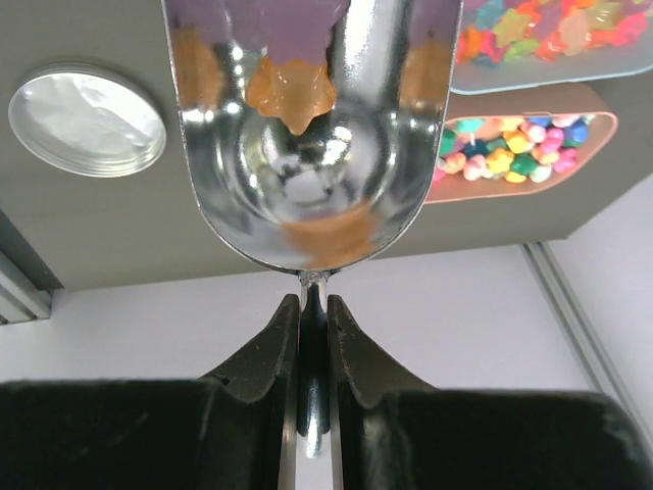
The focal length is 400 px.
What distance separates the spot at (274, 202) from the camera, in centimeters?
The spot at (274, 202) sits about 10.5 cm away.
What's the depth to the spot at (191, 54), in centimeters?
9.3 cm from the camera.
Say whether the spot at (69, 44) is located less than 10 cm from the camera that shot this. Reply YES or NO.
NO
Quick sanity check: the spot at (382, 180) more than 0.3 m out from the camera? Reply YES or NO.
NO
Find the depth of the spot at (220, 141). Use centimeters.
The camera is 10.0 cm from the spot at (220, 141).
